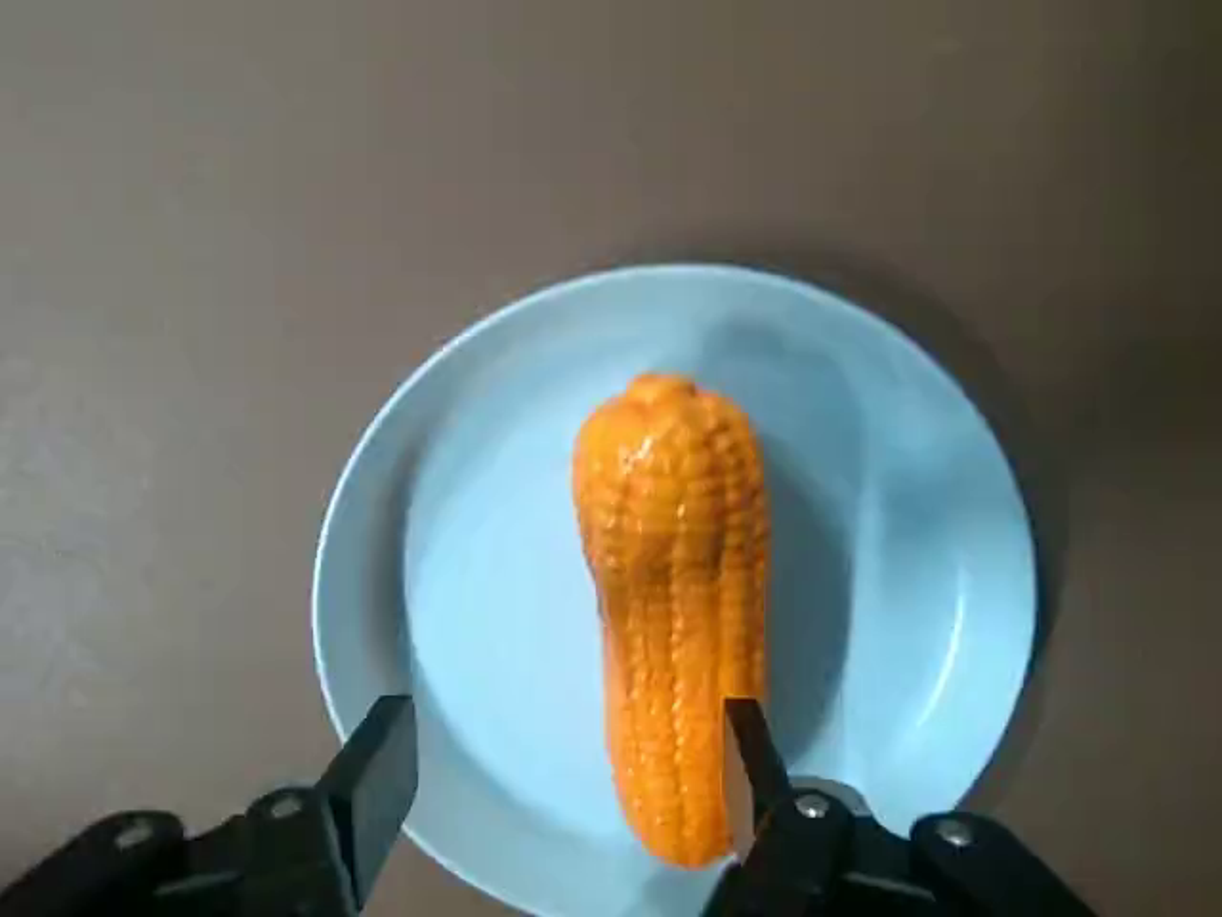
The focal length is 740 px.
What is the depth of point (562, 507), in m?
0.199
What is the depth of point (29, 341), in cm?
19.2
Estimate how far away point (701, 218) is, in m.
0.186
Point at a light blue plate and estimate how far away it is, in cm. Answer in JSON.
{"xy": [478, 572], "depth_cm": 20.3}
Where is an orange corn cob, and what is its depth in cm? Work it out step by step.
Location: (671, 572)
Opposite edges: (602, 631), (765, 609)
Size in pixels = sqrt((765 - 602)^2 + (631 - 609)^2) = 164 px
Actual size ≈ 3.7 cm
Depth = focal length * actual size / size in pixels = 740 * 3.7 / 164 = 16.7 cm
